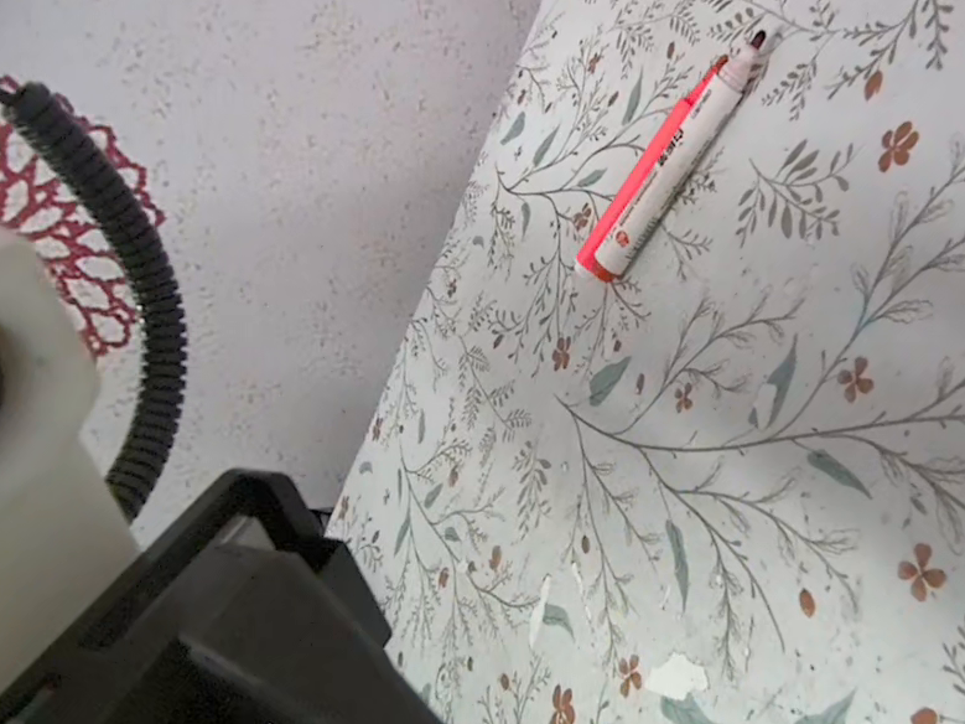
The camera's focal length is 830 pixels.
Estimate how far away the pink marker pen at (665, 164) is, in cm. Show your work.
Actual size ≈ 12.7 cm
Edges: (593, 273), (755, 33)
Size in pixels = sqrt((755 - 593)^2 + (273 - 33)^2) = 290 px
Distance from the camera = focal length * actual size / size in pixels = 830 * 12.7 / 290 = 36.3 cm
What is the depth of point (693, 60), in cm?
42.1
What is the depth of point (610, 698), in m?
0.328
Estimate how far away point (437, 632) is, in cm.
45.5
